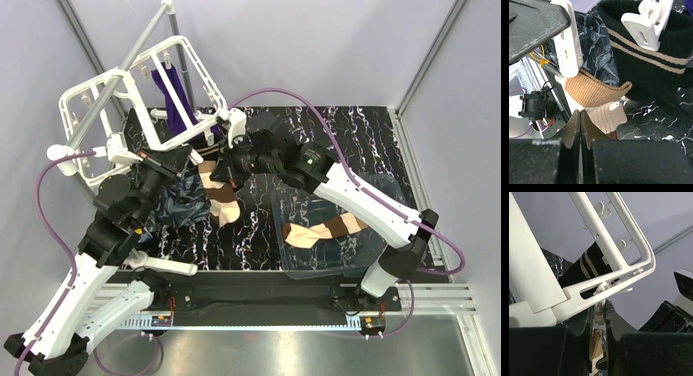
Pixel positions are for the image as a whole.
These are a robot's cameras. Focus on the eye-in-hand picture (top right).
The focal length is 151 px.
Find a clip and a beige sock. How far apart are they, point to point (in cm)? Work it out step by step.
Clip: pixel (569, 53), depth: about 10.9 cm
Beige sock: pixel (594, 90), depth: about 12.9 cm
Gap across the image: about 3.3 cm
Depth gap = 12.9 - 10.9 = 2.0 cm
Straight-line distance = sqrt(gap across the image^2 + depth gap^2) = sqrt(3.3^2 + 2.0^2) = 3.9 cm
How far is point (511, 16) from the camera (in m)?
0.102
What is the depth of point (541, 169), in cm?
3.0
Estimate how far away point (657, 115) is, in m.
0.422
